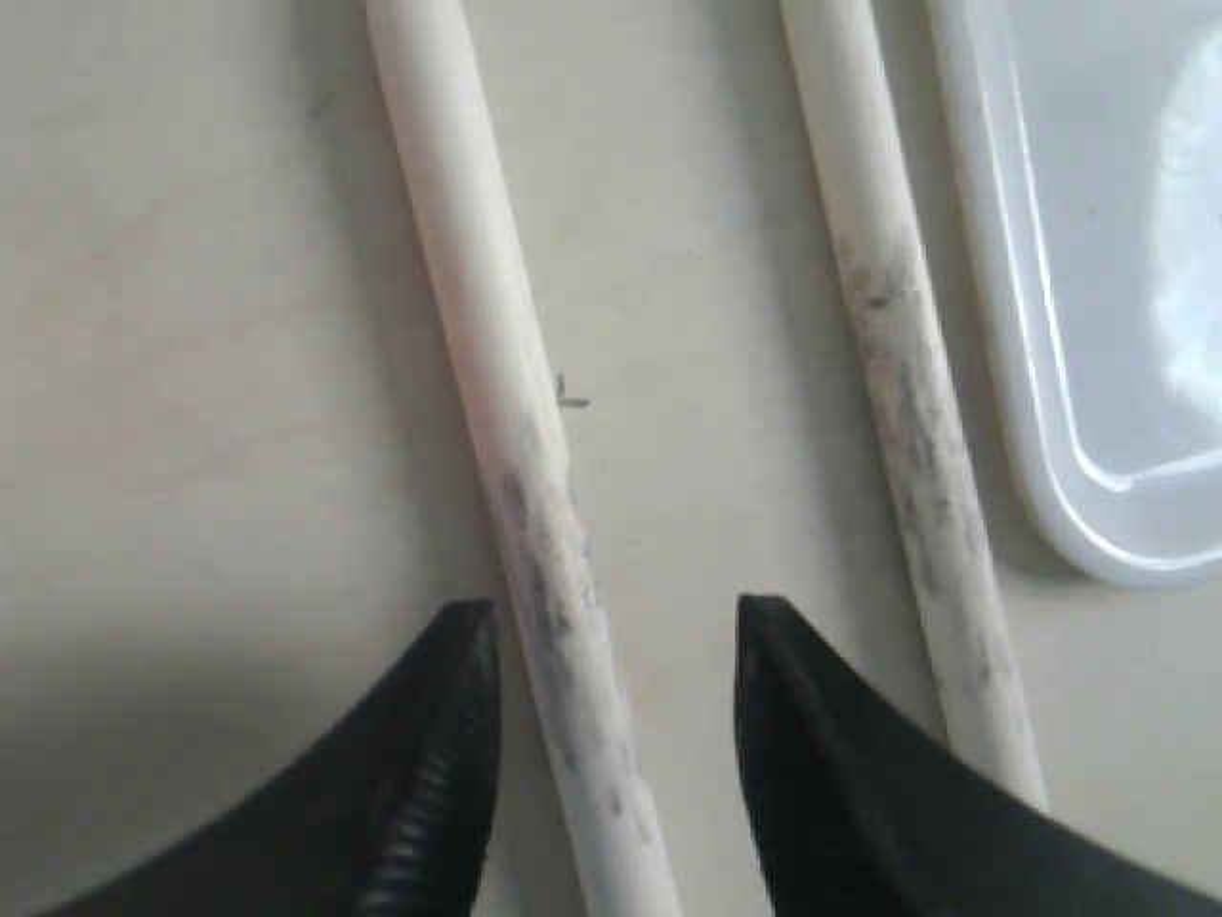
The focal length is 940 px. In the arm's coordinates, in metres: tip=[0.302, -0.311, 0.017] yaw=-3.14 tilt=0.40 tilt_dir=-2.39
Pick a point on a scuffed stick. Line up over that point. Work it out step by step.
Scuffed stick: pixel (422, 39)
Spot straight below the gripper: (565, 603)
Error right in the image: about -0.020 m
Error up in the image: about 0.085 m
Image right, in the arm's axes = (cos(yaw), sin(yaw)) = (cos(-3.14), sin(-3.14)) = (-1.000, -0.002)
Image up, in the arm's axes = (-sin(yaw), cos(yaw)) = (0.002, -1.000)
Move = error right * image right + error up * image up = -0.020 * (-1.000, -0.002) + 0.085 * (0.002, -1.000) = (0.020, -0.085) m
Target = tip + move = (0.302, -0.311) + (0.020, -0.085) = (0.322, -0.396) m
Length of the move = sqrt(0.020^2 + (-0.085)^2) = 0.087 m
Lined up already (within 0.02 m)? 0.087 >= 0.02, so no
